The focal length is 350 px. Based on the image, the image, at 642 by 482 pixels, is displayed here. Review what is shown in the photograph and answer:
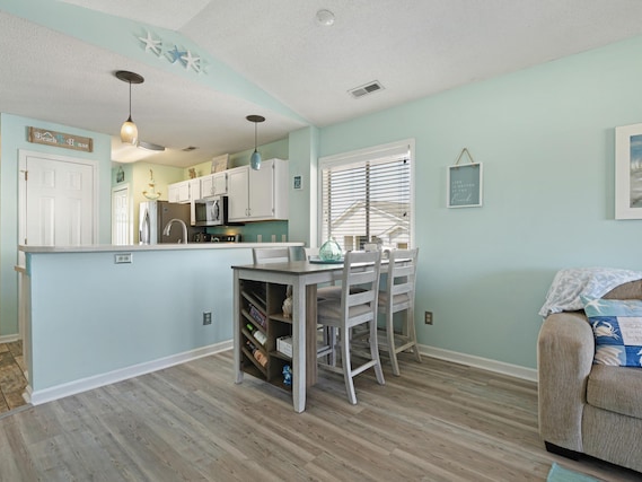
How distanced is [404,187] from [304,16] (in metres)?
1.72

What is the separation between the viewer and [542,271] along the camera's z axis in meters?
2.57

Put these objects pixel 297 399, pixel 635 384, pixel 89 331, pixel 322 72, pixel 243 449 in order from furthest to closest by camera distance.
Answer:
1. pixel 322 72
2. pixel 89 331
3. pixel 297 399
4. pixel 243 449
5. pixel 635 384

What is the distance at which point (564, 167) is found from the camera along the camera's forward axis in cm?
246

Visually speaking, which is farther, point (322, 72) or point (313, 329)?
point (322, 72)

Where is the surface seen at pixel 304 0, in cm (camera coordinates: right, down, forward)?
(-11, -162, 233)

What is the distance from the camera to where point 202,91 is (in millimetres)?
3098

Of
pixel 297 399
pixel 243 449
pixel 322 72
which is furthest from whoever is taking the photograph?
pixel 322 72

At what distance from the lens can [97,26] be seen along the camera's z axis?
2386 mm

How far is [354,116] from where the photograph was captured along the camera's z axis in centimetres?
375

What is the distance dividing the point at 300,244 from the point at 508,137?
2332 mm

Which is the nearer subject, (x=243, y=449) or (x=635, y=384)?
(x=635, y=384)

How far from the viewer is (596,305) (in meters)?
1.87

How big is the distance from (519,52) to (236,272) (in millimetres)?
2661

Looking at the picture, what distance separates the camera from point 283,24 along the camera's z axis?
2.55m

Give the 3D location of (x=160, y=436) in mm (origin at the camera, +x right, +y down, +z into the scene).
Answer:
(-887, 1086, 1960)

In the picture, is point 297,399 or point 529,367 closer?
point 297,399

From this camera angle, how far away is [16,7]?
6.94 ft

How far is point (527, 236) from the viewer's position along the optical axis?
264cm

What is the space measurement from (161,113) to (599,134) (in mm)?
3834

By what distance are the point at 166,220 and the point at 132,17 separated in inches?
126

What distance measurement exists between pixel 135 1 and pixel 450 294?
3245 mm

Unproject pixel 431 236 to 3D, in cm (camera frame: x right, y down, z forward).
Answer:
(104, -4, 319)
